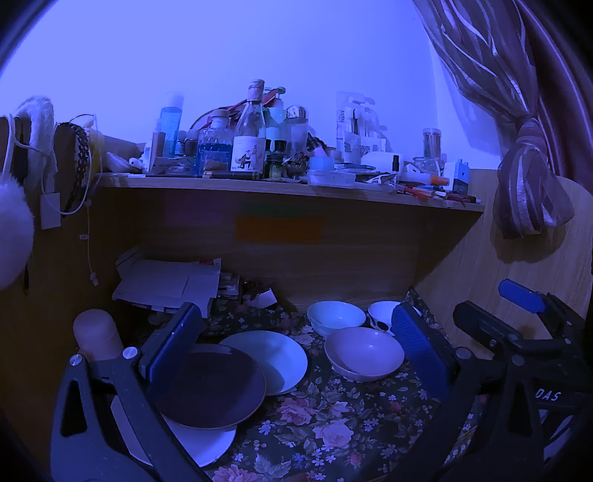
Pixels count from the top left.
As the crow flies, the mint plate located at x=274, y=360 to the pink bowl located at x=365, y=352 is 192 mm.
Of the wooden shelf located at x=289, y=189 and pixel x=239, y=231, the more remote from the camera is pixel x=239, y=231.
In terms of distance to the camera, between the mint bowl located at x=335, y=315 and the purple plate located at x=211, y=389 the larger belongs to the mint bowl.
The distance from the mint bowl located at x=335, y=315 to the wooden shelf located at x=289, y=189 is 406 mm.
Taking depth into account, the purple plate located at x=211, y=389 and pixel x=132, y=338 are 200 mm apart.
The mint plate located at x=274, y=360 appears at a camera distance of 409 mm.
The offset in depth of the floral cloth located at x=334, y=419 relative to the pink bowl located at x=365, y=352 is -160 mm.
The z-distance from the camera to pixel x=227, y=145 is 315 mm.
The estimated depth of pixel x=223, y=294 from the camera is 433 mm.
